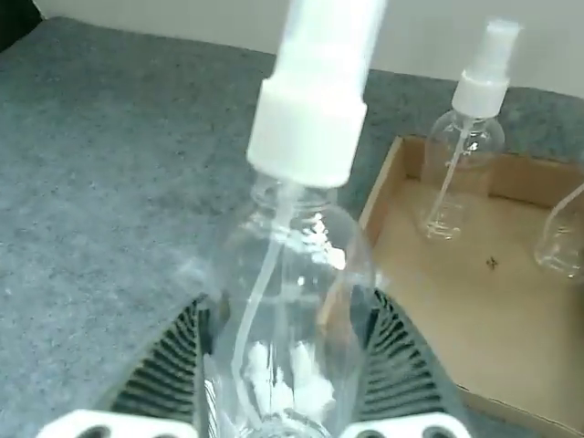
Is it the case that the spot at pixel column 542, row 211 lies farther from the camera than the spot at pixel column 53, row 160?
=> no
Estimate the camera's range to the spot at pixel column 66, row 91.
=> About 467 mm.
Please tell me the depth of the spot at pixel column 46, row 291 as seen from the camera.
=> Approximately 318 mm.
What is the depth value of the spot at pixel column 54, row 271?
=> Its depth is about 327 mm.
What's the distance to the spot at pixel column 154, row 171 from the camera position?
=> 372 mm.
How much distance separates the camera from the spot at pixel column 166, row 140?
=> Around 393 mm.
Determine the distance from the spot at pixel column 166, row 140 to the spot at pixel column 66, row 91.
=> About 171 mm apart.
For the log: distance between the spot at pixel column 54, row 271 and the spot at pixel column 46, row 291?
=> My estimate is 17 mm.
